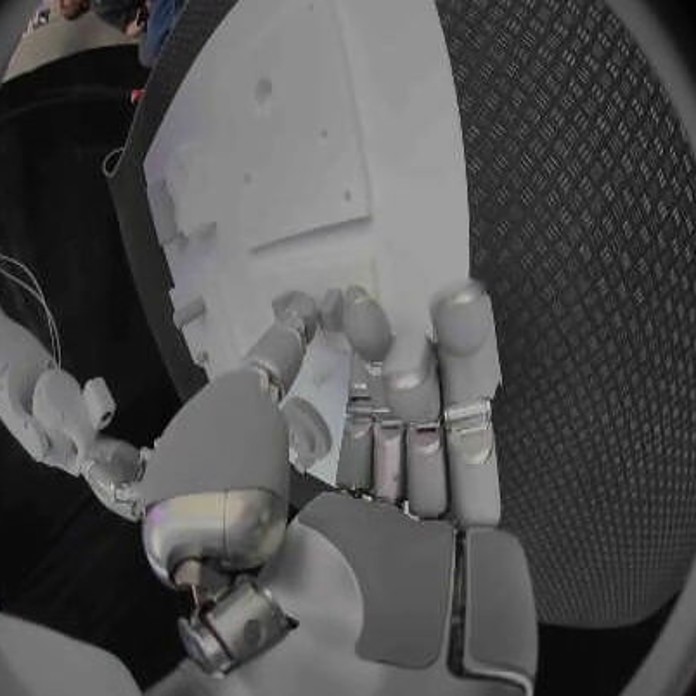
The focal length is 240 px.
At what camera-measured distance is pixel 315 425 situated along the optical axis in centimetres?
21.3

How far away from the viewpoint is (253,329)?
218 mm

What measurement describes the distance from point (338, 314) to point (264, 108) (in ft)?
0.396

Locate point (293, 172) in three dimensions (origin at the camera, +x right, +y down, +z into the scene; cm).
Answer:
(-3.2, -8.6, 12.6)

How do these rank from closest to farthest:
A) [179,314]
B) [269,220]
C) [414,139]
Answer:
[414,139] < [269,220] < [179,314]

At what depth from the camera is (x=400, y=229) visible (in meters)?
0.119

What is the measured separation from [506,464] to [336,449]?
0.510 ft

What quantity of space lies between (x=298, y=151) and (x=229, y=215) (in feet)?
0.299

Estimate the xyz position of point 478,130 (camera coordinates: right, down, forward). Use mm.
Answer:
(64, -84, 85)

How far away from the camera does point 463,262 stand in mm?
109

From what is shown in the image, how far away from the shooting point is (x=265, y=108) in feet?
0.379

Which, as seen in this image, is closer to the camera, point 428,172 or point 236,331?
point 428,172

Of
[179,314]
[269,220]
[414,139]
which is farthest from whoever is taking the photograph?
[179,314]

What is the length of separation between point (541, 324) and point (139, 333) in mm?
938

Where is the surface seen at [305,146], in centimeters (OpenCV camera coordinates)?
(-2.3, -9.4, 11.5)

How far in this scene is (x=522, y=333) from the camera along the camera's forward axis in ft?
0.357

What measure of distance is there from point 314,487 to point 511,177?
0.353 metres

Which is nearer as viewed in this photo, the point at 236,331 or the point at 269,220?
the point at 269,220

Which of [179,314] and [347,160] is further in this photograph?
[179,314]

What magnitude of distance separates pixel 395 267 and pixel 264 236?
0.316ft

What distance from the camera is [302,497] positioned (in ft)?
1.233

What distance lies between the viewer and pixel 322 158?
114mm

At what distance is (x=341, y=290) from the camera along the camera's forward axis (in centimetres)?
14.2
